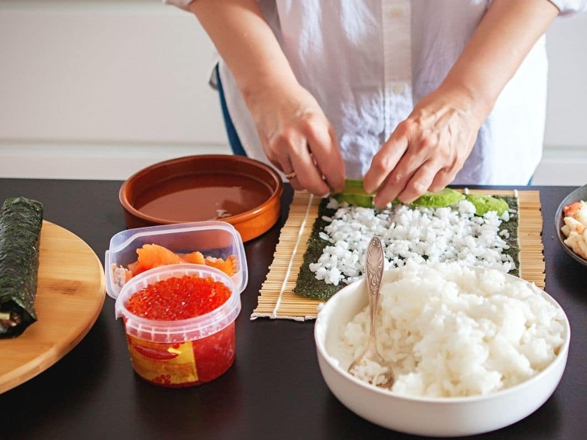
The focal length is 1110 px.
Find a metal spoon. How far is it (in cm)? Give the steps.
Position in the image: (373, 294)
Edge pixels: (373, 237), (377, 386)
Span in pixels = √((377 - 373)² + (386 - 237)²) = 149 px
Actual span ≈ 12.2 cm
Depth = focal length · actual span / span in pixels = 1110 · 12.2 / 149 = 90.9 cm
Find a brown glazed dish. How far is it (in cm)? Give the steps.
Position in the image: (203, 193)
Edge pixels: (120, 193), (281, 193)
Span in pixels = 281 - 120 = 161 px
Actual span ≈ 16.8 cm
Depth = focal length · actual span / span in pixels = 1110 · 16.8 / 161 = 115.8 cm
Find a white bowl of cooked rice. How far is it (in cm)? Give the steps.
Position in the image: (446, 349)
Edge pixels: (316, 346), (568, 349)
Span in pixels = √((568 - 316)² + (349 - 346)²) = 252 px
Actual span ≈ 18.8 cm
Depth = focal length · actual span / span in pixels = 1110 · 18.8 / 252 = 82.8 cm
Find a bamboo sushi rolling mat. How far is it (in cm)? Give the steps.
Position in the image: (302, 231)
Edge pixels: (269, 271), (541, 227)
Span in pixels = √((541 - 269)² + (271 - 227)²) = 276 px
Actual span ≈ 26.5 cm
Depth = focal length · actual span / span in pixels = 1110 · 26.5 / 276 = 106.6 cm
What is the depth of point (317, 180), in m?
1.12
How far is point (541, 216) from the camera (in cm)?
113.4
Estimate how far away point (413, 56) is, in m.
1.27
